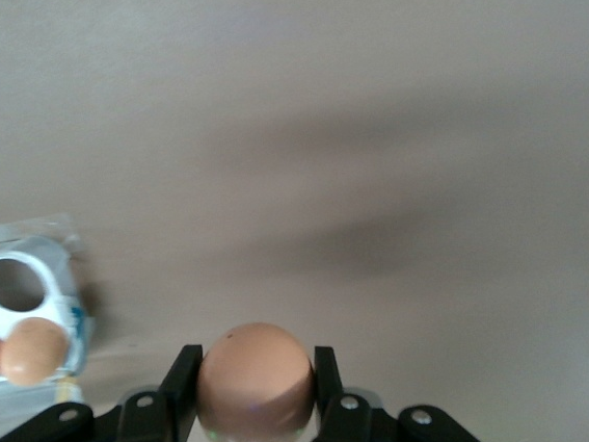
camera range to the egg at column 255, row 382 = 5.4 in
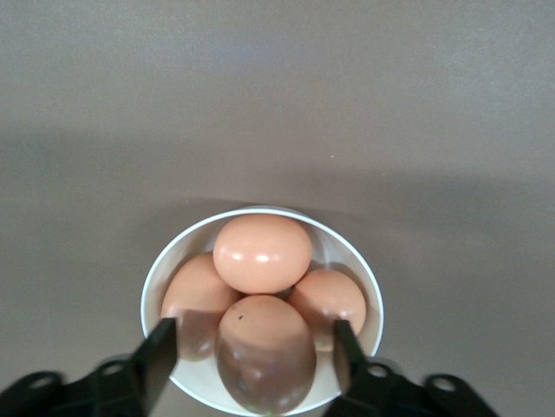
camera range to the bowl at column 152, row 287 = 6.5 in
